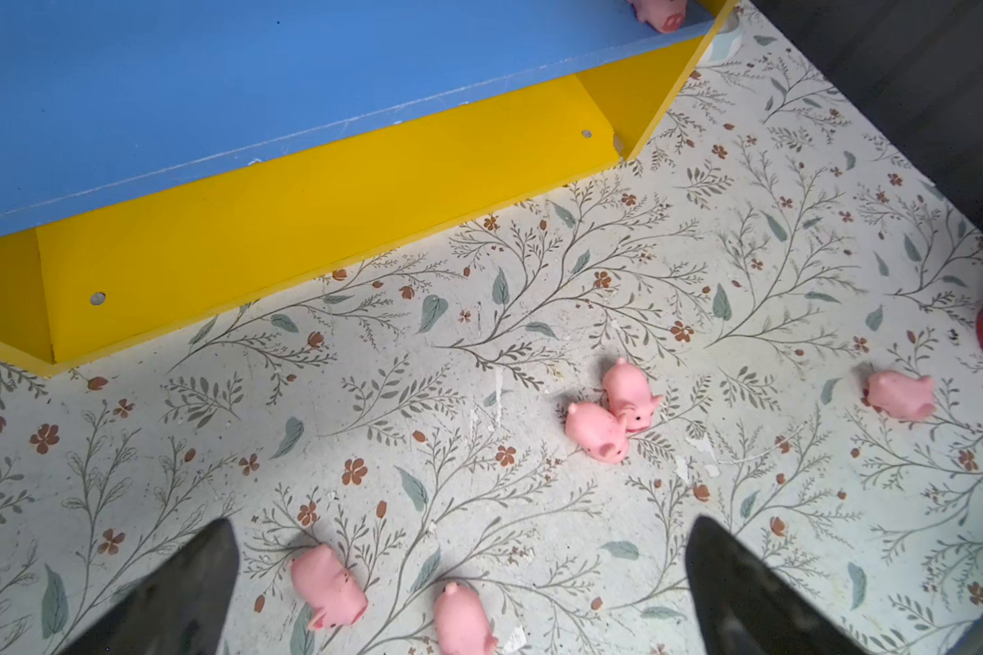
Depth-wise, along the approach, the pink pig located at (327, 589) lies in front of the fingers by 9 centimetres.
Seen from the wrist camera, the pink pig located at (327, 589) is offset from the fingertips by 7 centimetres left.
